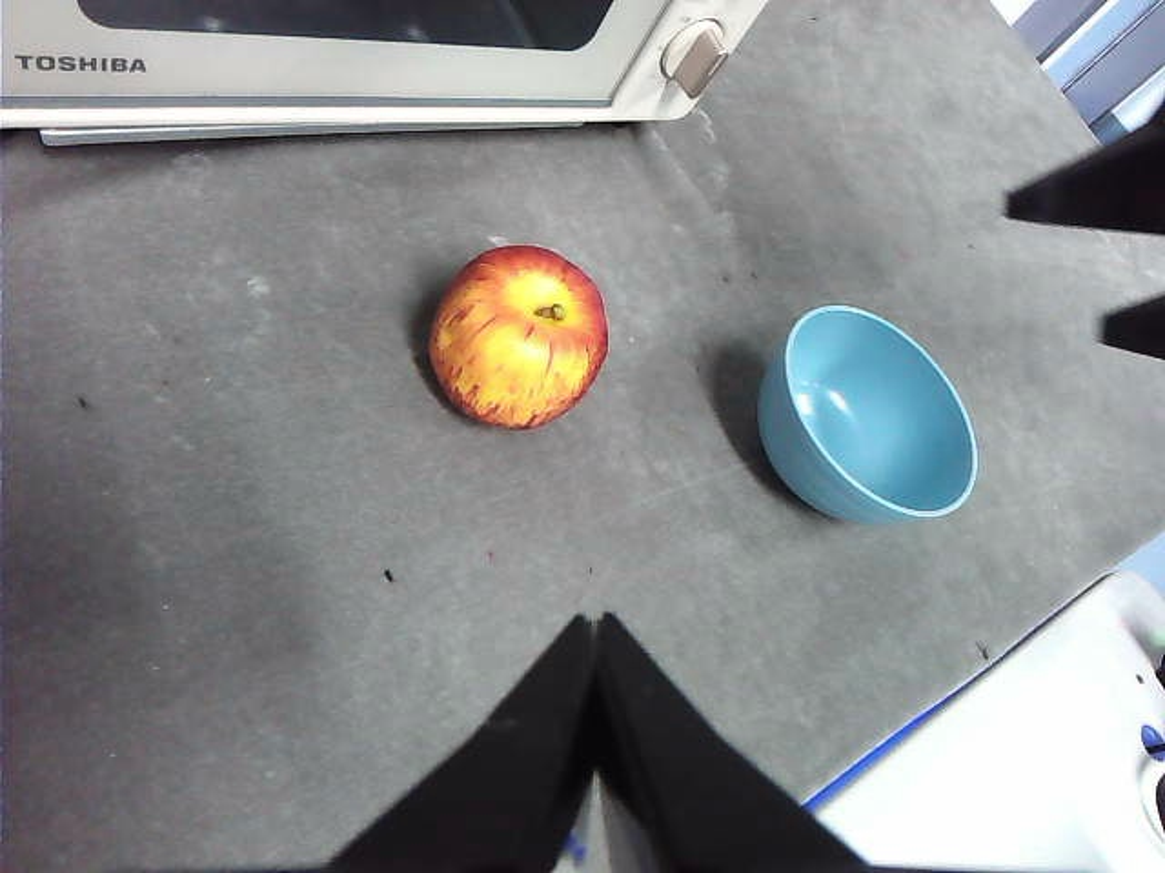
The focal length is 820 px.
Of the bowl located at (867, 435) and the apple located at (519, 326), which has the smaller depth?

The apple is nearer.

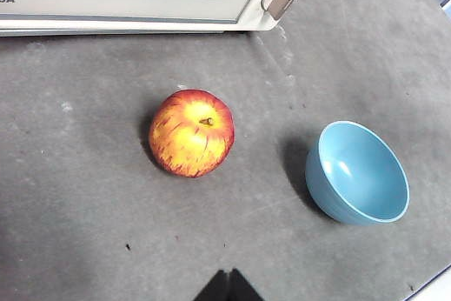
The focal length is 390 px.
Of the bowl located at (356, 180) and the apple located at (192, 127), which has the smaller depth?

The apple is nearer.

